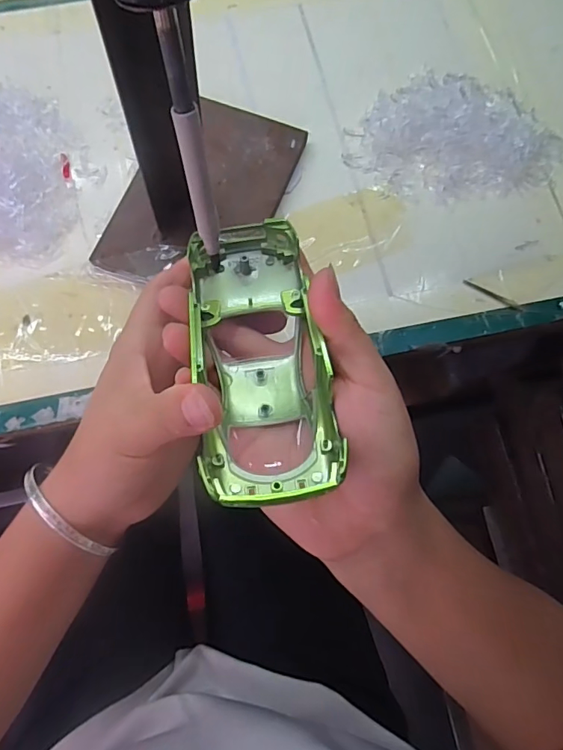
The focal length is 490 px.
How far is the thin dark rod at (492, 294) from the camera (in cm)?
32.0
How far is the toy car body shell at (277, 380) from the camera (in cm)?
21.3
